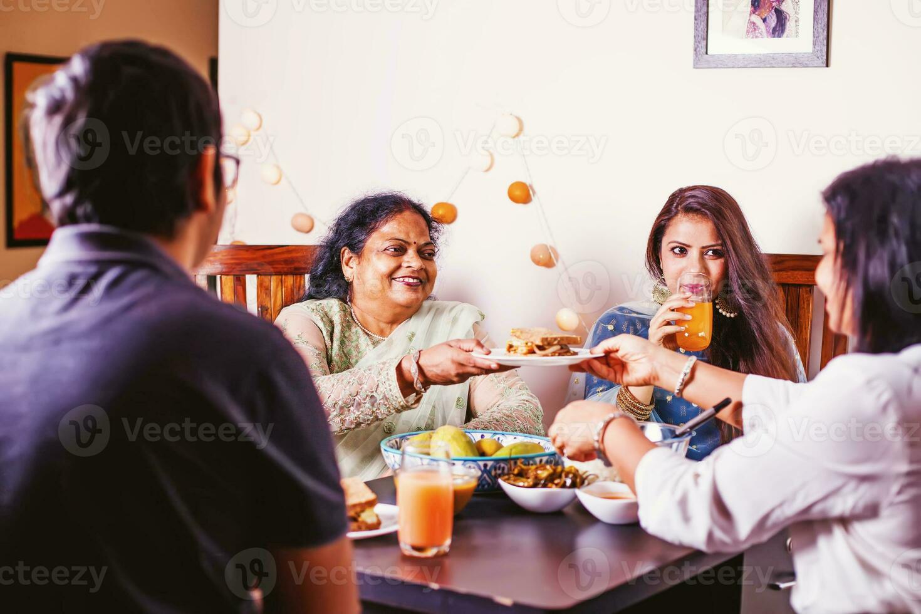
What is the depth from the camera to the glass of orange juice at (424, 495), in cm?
132.4
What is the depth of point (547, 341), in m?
1.817
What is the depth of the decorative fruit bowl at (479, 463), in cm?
164.4
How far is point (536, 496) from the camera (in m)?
1.517
